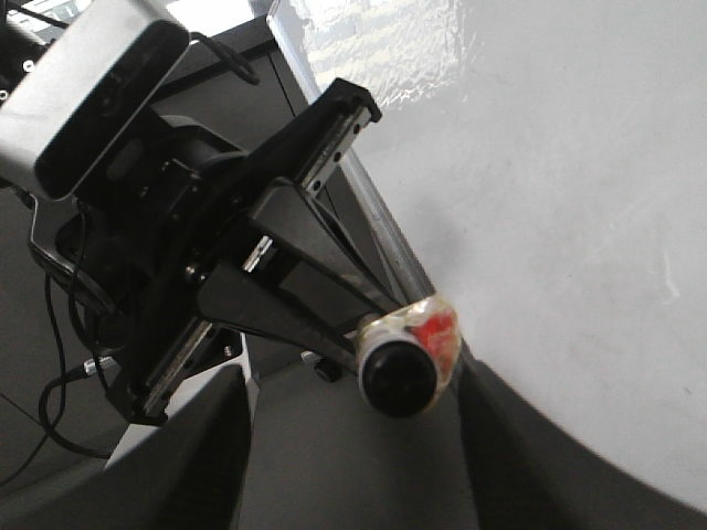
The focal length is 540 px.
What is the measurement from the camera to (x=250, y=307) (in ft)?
0.612

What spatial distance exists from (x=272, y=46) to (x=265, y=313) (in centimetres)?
80.6

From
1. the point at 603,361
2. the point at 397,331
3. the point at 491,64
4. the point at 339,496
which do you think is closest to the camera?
the point at 397,331

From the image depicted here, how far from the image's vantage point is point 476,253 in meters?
0.291

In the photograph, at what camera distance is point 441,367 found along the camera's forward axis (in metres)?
0.109

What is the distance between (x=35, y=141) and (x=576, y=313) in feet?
0.677

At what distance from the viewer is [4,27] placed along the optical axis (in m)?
0.165

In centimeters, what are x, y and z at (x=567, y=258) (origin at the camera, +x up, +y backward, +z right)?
(-0.2, -24.0, 9.3)

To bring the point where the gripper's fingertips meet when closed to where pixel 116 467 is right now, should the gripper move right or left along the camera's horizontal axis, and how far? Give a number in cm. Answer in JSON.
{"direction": "left", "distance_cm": 3.4}

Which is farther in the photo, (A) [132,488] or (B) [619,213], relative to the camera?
(B) [619,213]

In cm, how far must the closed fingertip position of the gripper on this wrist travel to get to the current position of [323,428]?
127.2

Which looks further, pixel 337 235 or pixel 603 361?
pixel 603 361

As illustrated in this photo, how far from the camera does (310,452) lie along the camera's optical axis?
1.306 m

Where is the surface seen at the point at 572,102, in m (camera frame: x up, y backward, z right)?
(0.073, -0.262, 0.103)

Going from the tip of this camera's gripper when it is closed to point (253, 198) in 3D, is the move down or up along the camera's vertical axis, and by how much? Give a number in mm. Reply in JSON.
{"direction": "up", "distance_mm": 53}

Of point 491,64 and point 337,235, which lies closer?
point 337,235

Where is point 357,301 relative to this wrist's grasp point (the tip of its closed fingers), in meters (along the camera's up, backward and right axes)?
(0.015, -0.069, -0.001)

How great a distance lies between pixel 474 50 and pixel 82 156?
0.839 ft

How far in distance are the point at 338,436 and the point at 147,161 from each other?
1.172 metres

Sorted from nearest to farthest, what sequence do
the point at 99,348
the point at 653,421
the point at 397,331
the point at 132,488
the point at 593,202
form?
the point at 132,488, the point at 397,331, the point at 653,421, the point at 593,202, the point at 99,348

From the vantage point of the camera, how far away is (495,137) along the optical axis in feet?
0.996

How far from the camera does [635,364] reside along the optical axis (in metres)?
0.202

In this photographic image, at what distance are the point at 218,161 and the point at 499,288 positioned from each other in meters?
0.148

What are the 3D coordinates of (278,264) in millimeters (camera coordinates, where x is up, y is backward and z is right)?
(-4, -198, -29)

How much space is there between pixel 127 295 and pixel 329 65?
310 millimetres

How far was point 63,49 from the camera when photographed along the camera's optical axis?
0.154 meters

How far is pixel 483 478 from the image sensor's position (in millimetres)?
98
